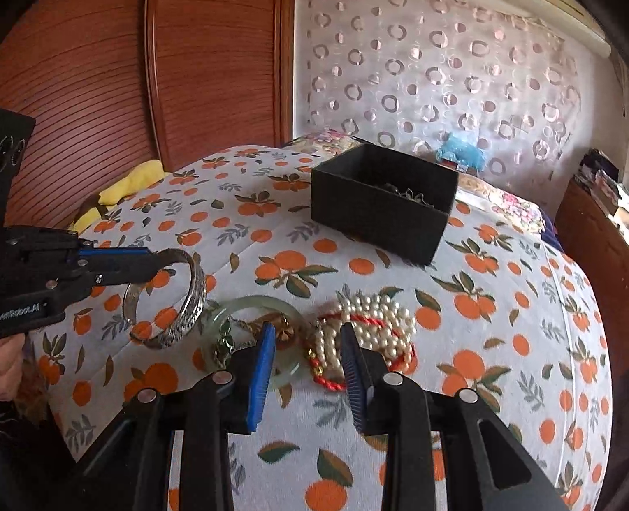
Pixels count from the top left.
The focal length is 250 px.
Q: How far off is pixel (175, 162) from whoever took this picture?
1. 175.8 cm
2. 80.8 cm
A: 2
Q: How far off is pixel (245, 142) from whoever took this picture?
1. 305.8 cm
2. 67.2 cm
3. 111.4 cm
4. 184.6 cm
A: 3
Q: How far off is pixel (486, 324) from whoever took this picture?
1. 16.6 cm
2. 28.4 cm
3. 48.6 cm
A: 1
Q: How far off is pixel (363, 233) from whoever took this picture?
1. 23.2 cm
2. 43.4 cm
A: 1
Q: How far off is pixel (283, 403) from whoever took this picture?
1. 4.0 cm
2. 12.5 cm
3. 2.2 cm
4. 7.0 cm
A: 2
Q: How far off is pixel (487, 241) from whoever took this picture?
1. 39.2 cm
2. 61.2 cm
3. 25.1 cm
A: 3
